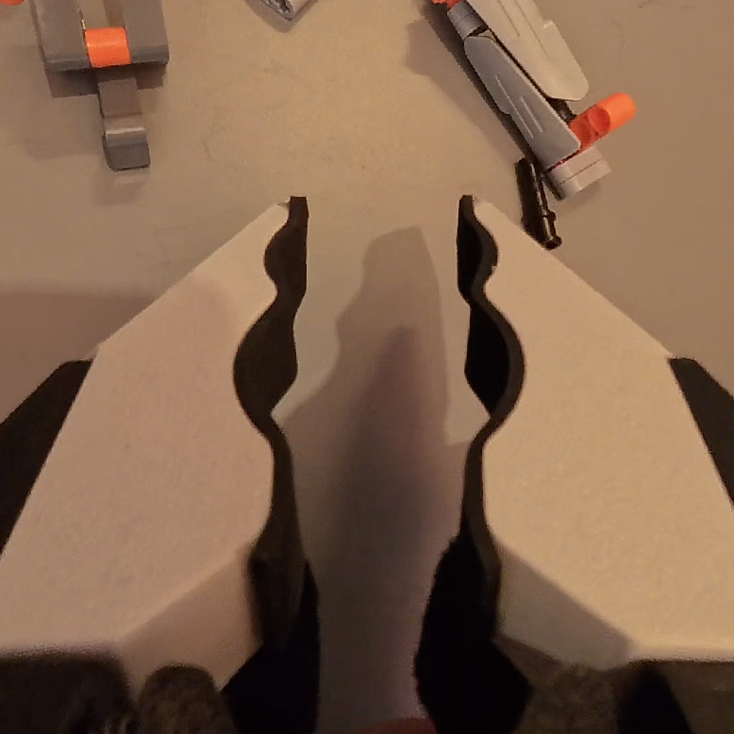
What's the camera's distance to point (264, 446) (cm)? 8.3 centimeters or so.
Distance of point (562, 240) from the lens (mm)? That's 187 millimeters.
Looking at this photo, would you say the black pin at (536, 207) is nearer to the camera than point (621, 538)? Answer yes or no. No.
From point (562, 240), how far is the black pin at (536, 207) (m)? Close to 0.012 meters.
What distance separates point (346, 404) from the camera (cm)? About 16.8 centimeters.
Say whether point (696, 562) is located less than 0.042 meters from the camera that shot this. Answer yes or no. No.
